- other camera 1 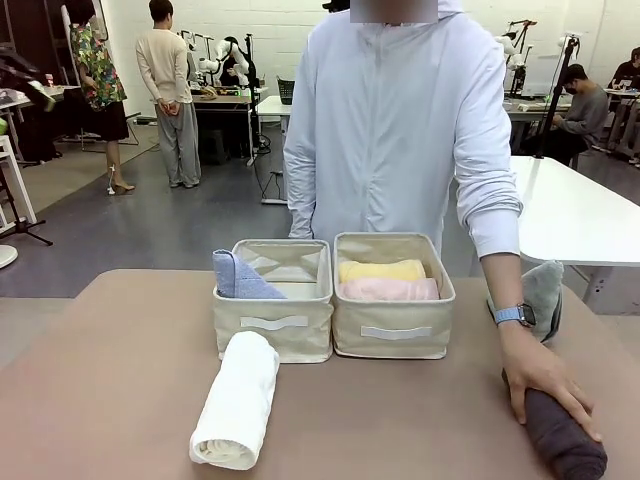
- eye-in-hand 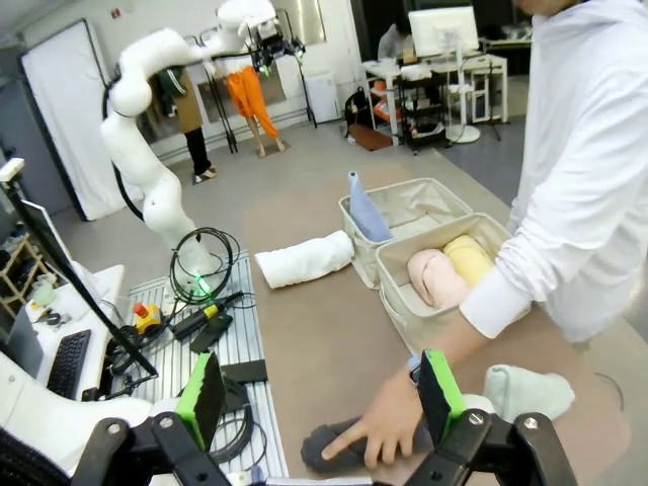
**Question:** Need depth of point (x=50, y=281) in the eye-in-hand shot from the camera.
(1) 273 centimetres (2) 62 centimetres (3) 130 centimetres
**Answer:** 3

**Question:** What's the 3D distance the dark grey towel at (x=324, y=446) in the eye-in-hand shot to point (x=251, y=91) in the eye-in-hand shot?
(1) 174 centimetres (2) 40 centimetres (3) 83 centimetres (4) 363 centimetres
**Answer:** 4

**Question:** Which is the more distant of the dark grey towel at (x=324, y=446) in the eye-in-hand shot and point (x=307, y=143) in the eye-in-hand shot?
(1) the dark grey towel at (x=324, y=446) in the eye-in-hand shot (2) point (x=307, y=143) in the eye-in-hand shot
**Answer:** 2

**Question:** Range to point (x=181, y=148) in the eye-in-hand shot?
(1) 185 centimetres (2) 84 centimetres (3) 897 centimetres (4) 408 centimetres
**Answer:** 4

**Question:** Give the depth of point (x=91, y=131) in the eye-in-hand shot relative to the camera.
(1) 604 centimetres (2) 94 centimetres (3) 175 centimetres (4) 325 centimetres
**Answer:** 4

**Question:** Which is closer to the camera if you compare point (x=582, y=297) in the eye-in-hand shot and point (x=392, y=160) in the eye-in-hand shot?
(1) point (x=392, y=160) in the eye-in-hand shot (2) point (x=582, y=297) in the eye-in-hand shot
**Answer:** 2

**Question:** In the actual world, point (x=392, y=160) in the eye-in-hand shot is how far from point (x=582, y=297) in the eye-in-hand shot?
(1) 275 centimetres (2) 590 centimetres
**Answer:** 1

